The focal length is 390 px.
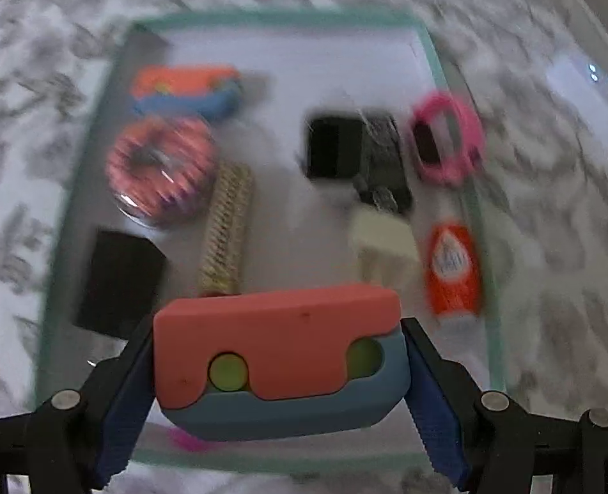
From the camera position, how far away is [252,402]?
0.098 meters

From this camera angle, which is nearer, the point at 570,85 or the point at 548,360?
the point at 548,360

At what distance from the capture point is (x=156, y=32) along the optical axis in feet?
0.873

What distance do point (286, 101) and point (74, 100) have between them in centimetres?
17.1

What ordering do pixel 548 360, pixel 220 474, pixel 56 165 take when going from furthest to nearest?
pixel 56 165
pixel 548 360
pixel 220 474

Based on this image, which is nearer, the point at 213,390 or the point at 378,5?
the point at 213,390

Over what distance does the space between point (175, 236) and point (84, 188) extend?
0.066 meters

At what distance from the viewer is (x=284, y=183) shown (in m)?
0.235

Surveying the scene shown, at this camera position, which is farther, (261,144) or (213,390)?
(261,144)

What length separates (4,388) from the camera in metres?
0.178

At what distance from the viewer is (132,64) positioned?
0.844 feet

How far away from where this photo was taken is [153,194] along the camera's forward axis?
0.204 m

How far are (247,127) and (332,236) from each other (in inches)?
3.67

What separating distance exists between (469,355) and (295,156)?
15.9 centimetres

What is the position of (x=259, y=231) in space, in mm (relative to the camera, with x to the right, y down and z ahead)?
(-25, -9, 223)

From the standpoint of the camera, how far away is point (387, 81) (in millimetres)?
270

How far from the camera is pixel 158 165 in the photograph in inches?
8.22

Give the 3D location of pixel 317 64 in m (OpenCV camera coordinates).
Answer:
(0.012, -0.136, 0.273)

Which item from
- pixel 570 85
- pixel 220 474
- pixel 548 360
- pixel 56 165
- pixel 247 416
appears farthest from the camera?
pixel 570 85

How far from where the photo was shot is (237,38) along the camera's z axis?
0.279m

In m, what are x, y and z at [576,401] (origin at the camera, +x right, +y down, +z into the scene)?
(0.173, 0.100, 0.192)

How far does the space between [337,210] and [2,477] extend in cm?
20.7

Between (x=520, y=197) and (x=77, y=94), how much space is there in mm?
345
